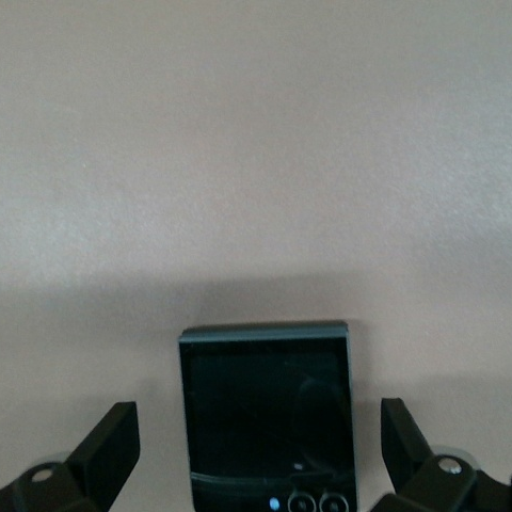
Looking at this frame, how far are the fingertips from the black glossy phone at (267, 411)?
0.6 centimetres

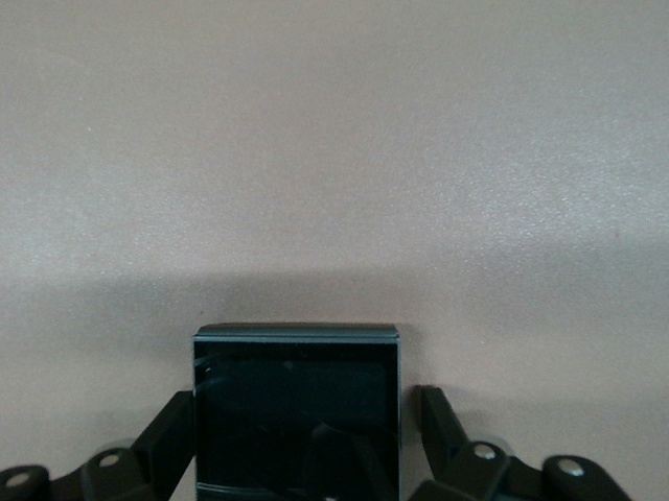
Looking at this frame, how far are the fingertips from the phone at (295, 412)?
3.0 centimetres

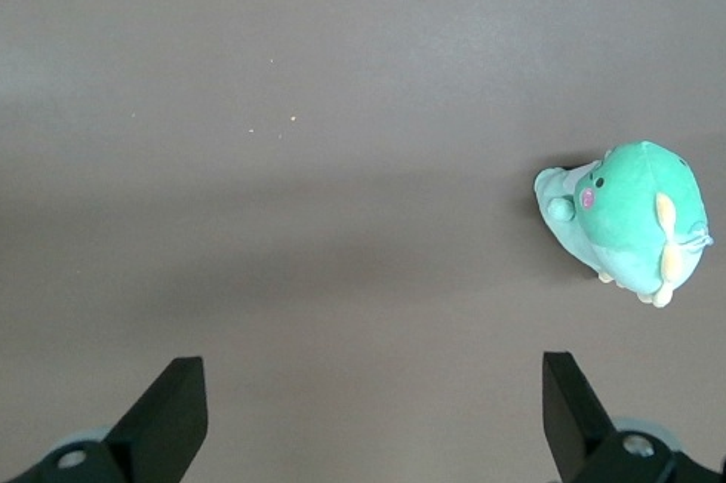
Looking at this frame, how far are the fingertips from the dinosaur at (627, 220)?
31.6 centimetres

